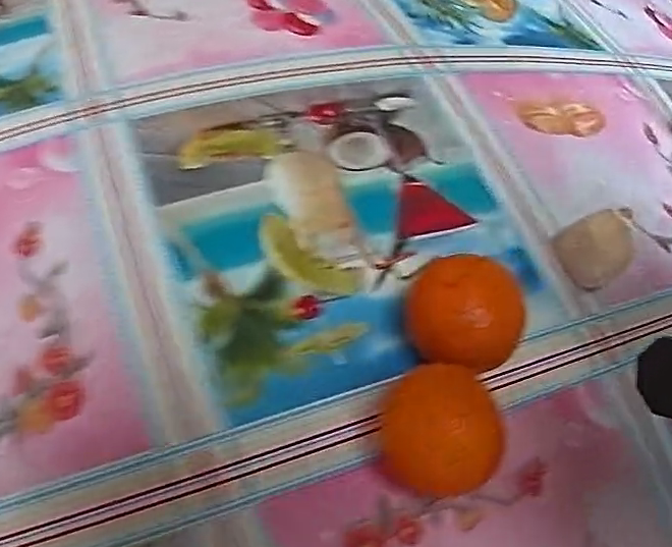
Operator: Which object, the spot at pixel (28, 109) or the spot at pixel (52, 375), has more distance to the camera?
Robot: The spot at pixel (28, 109) lies farther out.
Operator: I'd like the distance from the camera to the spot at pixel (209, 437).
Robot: 16.6 cm.
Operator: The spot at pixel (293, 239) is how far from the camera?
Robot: Maybe 20.9 cm.
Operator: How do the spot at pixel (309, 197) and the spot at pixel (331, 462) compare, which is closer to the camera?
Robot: Should be the spot at pixel (331, 462).
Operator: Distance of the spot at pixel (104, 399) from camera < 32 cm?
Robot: Yes.
